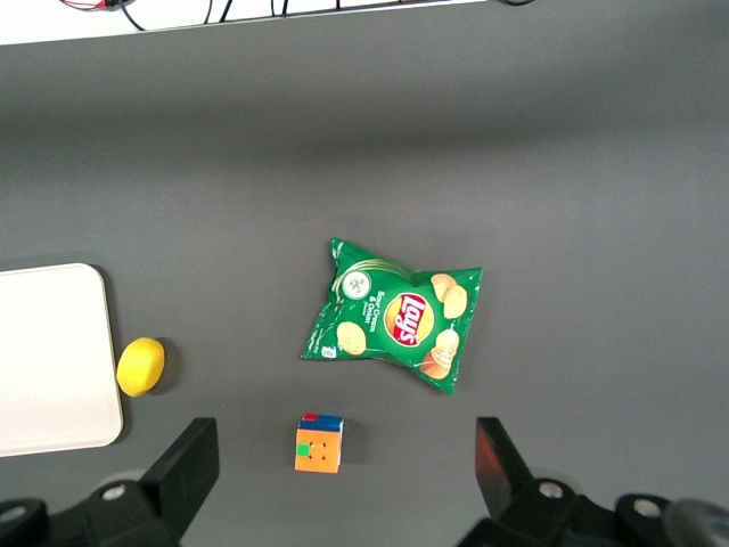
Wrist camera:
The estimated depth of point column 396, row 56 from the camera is 581mm.
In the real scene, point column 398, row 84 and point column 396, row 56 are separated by 35mm, point to point.
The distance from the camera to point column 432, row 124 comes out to 583mm.
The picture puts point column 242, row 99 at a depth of 598mm.
